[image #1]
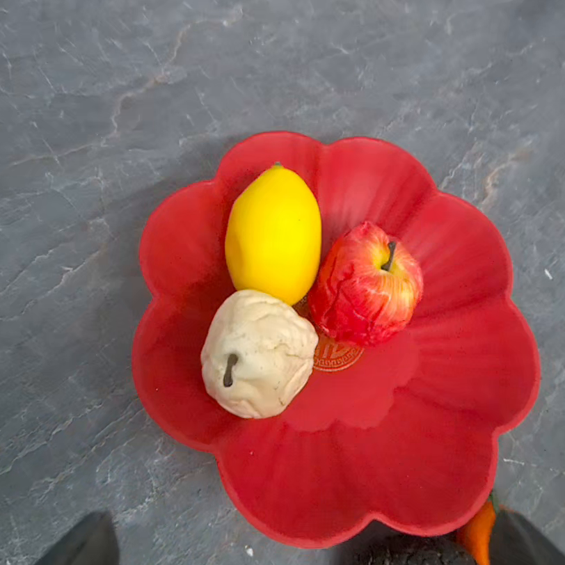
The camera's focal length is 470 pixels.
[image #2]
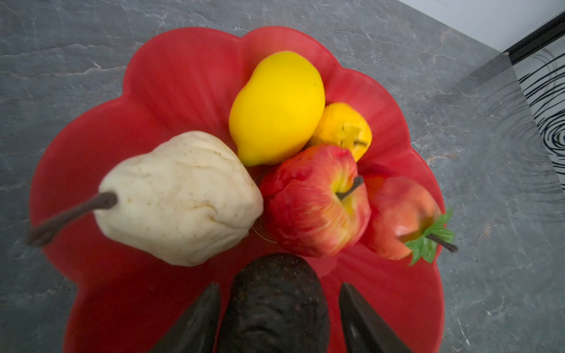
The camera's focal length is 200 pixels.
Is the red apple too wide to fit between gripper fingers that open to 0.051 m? yes
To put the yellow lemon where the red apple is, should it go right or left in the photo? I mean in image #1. right
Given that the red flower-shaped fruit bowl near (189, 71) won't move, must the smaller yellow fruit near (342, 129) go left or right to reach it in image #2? left
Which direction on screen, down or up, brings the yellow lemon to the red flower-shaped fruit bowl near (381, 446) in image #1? down
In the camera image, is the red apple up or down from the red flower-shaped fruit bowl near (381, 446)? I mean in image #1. up
